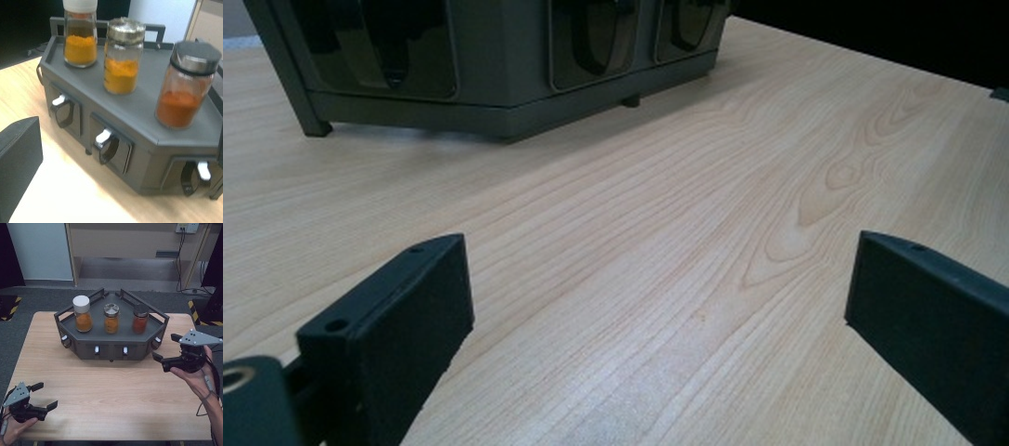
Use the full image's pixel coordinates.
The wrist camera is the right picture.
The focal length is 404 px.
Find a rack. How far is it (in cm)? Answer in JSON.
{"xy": [453, 64], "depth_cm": 23.8}
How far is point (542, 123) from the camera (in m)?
0.292
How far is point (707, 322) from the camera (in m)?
0.186
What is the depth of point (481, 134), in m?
0.272
